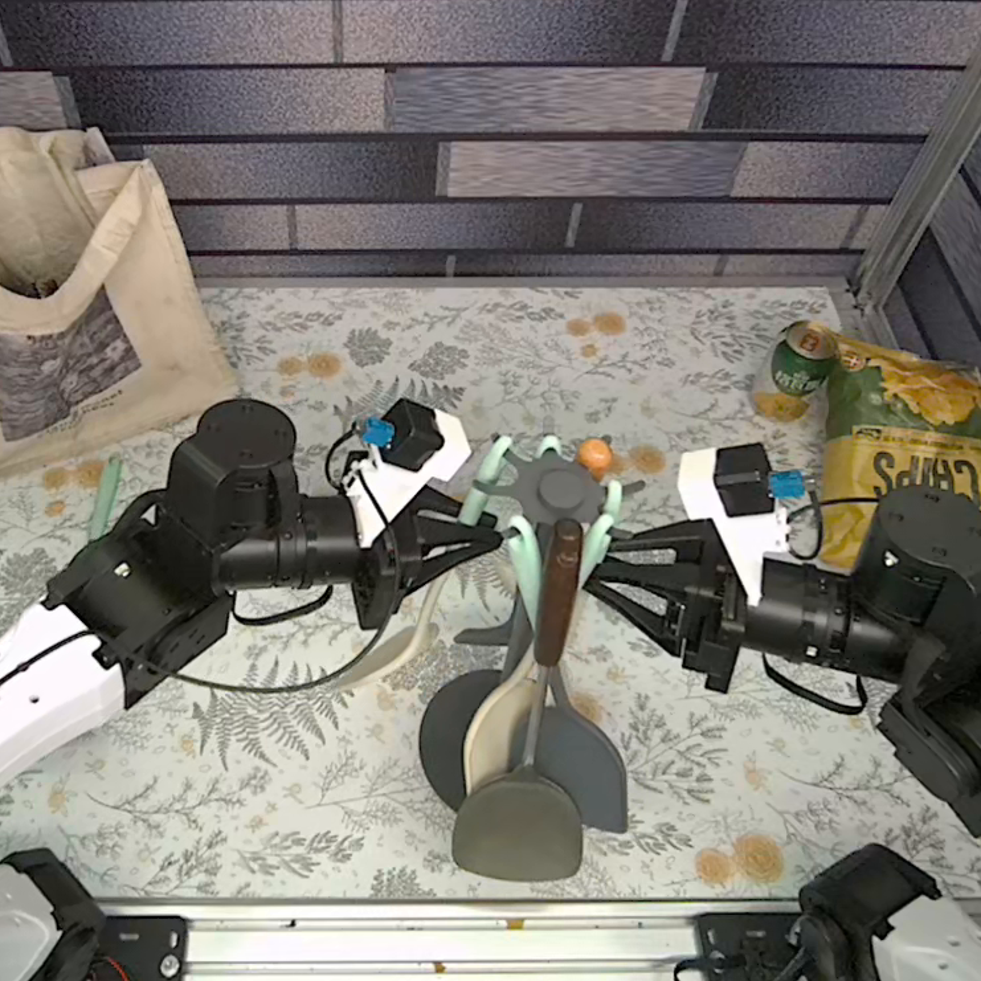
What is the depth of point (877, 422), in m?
0.987
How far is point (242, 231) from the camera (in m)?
1.218
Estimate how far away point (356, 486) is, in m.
0.618
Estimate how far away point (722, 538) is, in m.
0.544
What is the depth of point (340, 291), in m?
1.235
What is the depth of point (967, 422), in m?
0.984
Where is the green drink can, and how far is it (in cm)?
(806, 350), 102.2 cm
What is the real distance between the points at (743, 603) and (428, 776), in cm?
40.5
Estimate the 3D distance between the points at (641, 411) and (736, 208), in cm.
30.0
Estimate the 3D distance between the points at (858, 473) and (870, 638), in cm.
48.8
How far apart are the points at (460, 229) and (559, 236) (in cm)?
12.8
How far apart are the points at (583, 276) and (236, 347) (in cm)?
46.9
